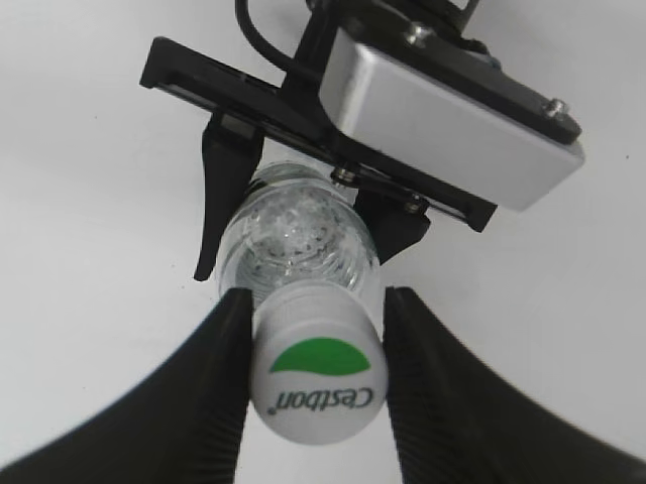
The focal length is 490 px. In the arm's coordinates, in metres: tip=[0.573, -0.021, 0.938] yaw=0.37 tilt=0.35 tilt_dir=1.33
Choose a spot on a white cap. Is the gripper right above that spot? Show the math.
White cap: pixel (319, 378)
Where the gripper would land: (320, 327)
Offset right in the image: about -0.005 m
Offset up in the image: about -0.004 m
Image right, in the arm's axes = (cos(yaw), sin(yaw)) = (cos(0.37), sin(0.37)) = (0.932, 0.362)
Image up, in the arm's axes = (-sin(yaw), cos(yaw)) = (-0.362, 0.932)
Move = offset right * image right + offset up * image up = -0.005 * (0.932, 0.362) + (-0.004) * (-0.362, 0.932) = (-0.003, -0.006) m
Target = tip + move = (0.573, -0.021) + (-0.003, -0.006) = (0.570, -0.027) m
Distance to move = sqrt((-0.003)^2 + (-0.006)^2) = 0.007 m
Lined up (within 0.02 m)? 0.007 < 0.02, so yes
